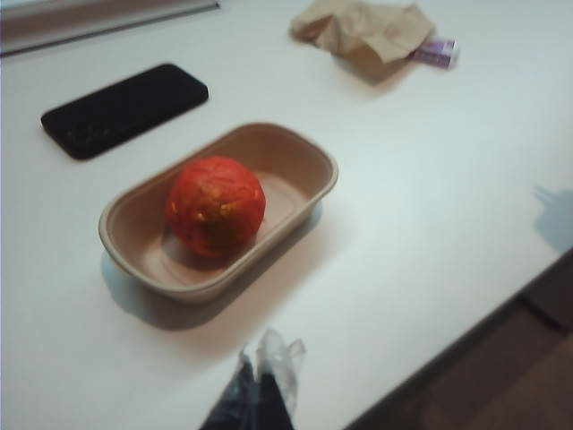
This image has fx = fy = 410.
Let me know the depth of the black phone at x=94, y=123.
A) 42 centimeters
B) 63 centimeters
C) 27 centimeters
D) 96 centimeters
A
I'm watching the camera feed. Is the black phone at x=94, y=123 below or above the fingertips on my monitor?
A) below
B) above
B
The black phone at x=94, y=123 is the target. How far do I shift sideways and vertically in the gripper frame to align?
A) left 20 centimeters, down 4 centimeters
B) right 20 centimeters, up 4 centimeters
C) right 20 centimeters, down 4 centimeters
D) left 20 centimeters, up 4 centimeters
A
